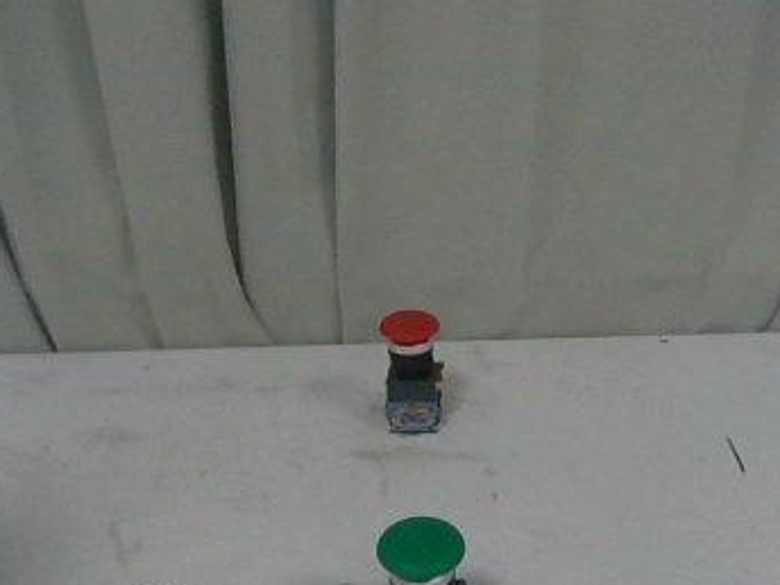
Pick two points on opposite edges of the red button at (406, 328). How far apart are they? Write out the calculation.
Actual size ≈ 3.7 cm
Edge pixels: (379, 328), (438, 328)
Size in the image = 438 - 379 = 59 px
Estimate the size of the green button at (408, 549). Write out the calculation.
Actual size ≈ 3.8 cm
Edge pixels: (377, 549), (463, 549)
Size in the image = 463 - 377 = 86 px
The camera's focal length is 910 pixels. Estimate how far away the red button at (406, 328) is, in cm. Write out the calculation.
Distance from the camera = focal length * actual size / size in the image = 910 * 3.7 / 59 = 57.1 cm
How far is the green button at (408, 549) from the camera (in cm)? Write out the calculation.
Distance from the camera = focal length * actual size / size in the image = 910 * 3.8 / 86 = 40.2 cm
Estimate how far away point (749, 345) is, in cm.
69.1
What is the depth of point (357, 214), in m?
0.632
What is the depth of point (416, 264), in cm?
66.0
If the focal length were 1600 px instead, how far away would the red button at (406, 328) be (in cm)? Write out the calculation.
Distance from the camera = focal length * actual size / size in the image = 1600 * 3.7 / 59 = 100.3 cm
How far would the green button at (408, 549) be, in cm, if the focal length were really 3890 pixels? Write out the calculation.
Distance from the camera = focal length * actual size / size in the image = 3890 * 3.8 / 86 = 171.9 cm
